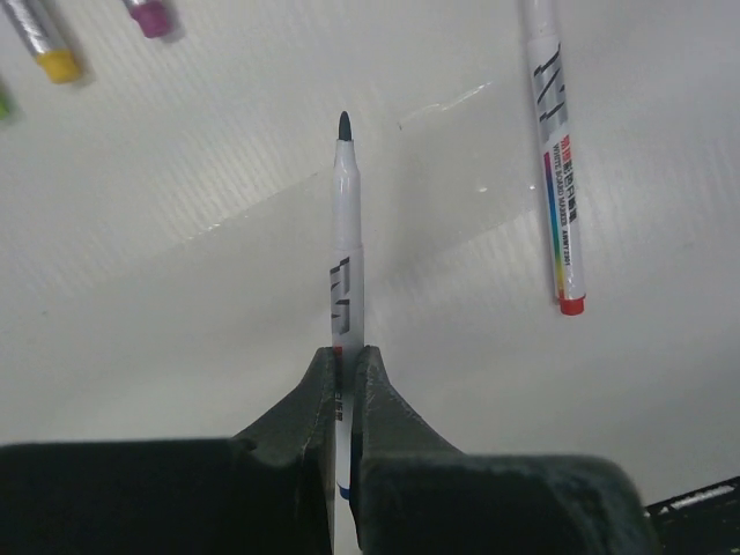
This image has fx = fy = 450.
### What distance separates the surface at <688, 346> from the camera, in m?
Around 0.188 m.

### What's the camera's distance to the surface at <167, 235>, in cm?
It's about 17.2 cm away.

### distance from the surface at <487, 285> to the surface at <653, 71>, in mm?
Estimated: 92 mm.

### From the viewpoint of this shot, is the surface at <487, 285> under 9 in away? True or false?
True

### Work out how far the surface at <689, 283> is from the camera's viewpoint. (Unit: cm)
Close to 17.8 cm.

